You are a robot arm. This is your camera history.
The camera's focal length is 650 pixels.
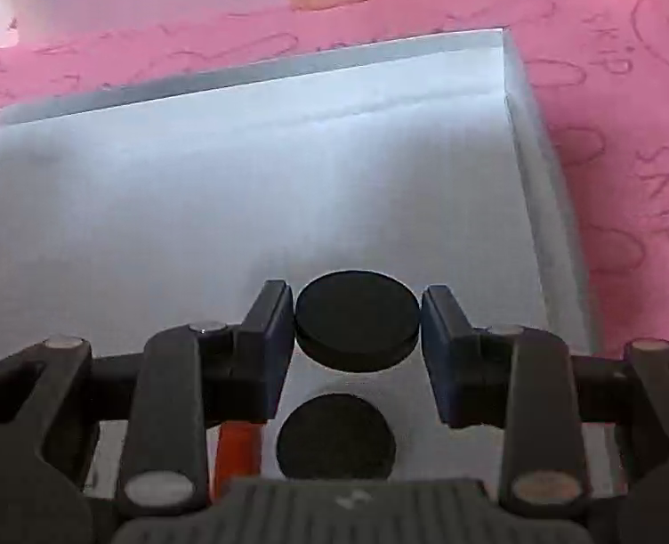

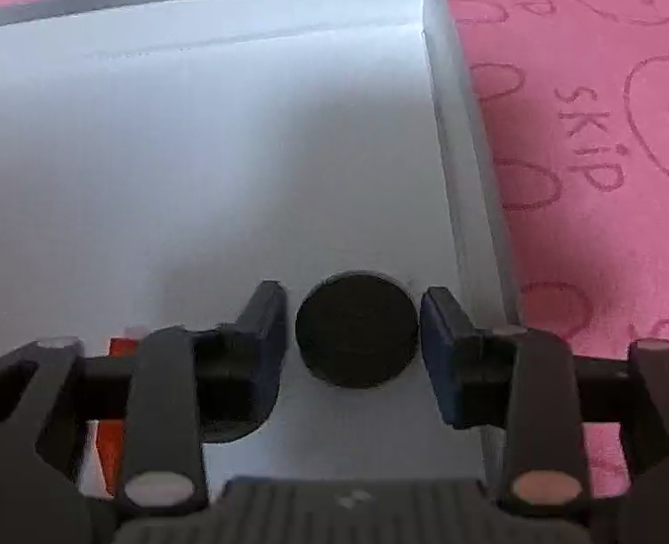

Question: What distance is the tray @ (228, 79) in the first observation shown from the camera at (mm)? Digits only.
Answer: 276

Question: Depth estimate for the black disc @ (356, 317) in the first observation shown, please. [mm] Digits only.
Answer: 137

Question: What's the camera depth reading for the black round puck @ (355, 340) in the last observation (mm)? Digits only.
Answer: 179

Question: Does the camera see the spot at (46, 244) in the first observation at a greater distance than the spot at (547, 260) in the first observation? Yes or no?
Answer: yes

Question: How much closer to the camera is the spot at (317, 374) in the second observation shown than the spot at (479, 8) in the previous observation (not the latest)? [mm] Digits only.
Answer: 147

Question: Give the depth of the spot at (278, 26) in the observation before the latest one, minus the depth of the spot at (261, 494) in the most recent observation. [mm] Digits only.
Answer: 298

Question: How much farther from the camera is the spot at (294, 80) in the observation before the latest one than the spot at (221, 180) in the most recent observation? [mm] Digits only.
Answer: 50

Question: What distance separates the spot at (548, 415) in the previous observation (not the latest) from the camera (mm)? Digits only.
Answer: 75

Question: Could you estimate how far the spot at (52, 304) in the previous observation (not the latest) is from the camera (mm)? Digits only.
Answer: 248

